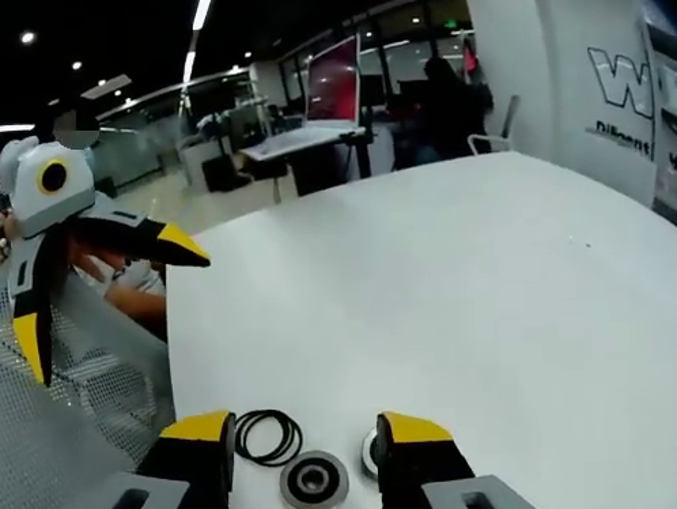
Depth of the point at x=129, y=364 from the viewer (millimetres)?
206 millimetres.
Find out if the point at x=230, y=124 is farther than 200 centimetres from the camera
Yes.
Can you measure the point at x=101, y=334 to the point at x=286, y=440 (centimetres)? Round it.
19 centimetres.
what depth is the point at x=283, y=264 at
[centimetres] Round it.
38 centimetres.
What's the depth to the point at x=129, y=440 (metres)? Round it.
0.15 metres.
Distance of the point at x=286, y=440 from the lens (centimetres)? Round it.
17 centimetres.
